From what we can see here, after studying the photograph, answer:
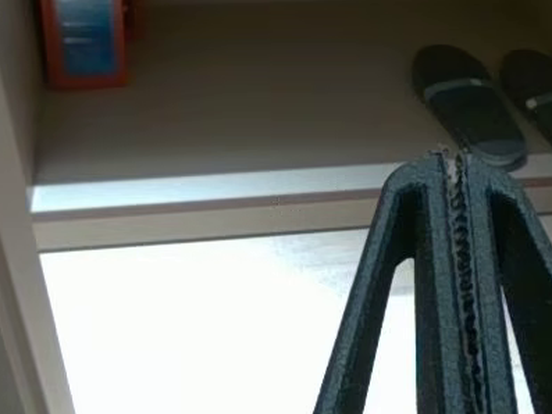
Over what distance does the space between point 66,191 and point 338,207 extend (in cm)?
34.5

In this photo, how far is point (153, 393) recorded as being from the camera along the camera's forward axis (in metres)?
1.01

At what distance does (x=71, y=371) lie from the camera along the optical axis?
1033 millimetres

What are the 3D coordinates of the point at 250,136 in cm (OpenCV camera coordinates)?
(-3.2, -9.3, 124.0)

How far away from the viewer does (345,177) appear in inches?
46.73

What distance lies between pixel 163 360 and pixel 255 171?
286 mm

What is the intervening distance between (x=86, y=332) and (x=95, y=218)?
0.15m

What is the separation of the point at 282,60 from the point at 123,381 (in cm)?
56.6

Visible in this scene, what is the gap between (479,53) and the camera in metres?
1.39

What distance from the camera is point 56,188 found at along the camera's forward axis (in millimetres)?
1163

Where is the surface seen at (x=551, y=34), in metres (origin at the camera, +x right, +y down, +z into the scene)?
(0.432, -0.271, 1.392)

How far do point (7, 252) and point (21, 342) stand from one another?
0.09 meters

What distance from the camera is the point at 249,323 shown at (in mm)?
1075

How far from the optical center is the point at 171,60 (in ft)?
4.46

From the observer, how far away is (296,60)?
4.471ft

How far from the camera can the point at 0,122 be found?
23.05 inches

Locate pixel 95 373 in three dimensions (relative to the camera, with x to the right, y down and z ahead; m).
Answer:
(-0.201, 0.188, 1.030)
